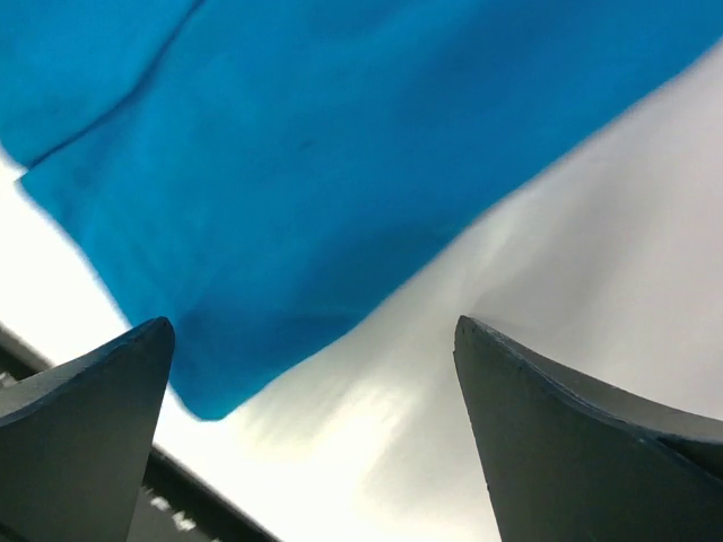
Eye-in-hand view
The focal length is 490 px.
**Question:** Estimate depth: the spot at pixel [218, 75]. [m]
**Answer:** 0.149 m

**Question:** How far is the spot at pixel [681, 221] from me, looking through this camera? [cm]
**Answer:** 14.0 cm

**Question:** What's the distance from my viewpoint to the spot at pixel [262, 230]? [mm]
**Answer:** 156 mm

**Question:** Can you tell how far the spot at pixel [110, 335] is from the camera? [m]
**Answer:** 0.177 m

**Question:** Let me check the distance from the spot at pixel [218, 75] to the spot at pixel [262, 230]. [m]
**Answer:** 0.051 m

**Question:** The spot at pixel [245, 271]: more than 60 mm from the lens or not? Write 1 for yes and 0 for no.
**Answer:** 1

